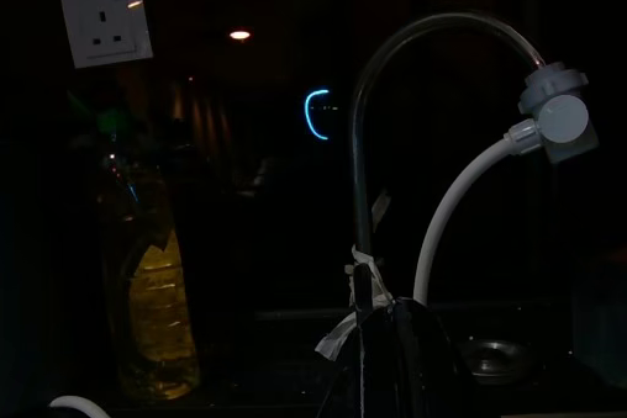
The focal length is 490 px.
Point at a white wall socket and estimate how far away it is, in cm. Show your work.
Position in the image: (101, 3)
Edge pixels: (66, 24), (143, 11)
Span in pixels = √((143 - 66)² + (24 - 11)²) = 78 px
Physical span ≈ 7.6 cm
Depth = focal length × physical span / span in pixels = 490 × 7.6 / 78 = 47.7 cm
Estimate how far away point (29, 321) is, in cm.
43.0
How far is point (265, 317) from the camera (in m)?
0.504
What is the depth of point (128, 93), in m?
0.473
